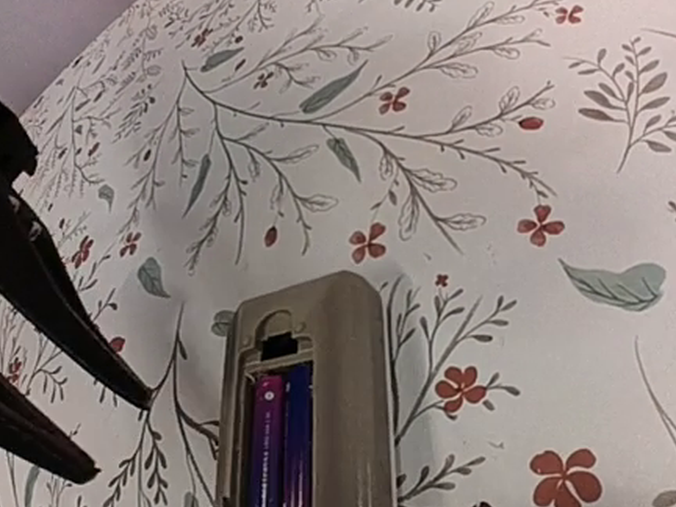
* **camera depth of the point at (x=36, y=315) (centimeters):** 11.2
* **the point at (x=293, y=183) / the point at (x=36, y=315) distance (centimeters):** 11.3
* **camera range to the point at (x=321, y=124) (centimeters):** 21.2
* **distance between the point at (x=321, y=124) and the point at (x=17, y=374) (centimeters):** 20.5
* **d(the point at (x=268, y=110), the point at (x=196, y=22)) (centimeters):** 16.9
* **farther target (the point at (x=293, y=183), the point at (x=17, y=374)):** point at (x=17, y=374)
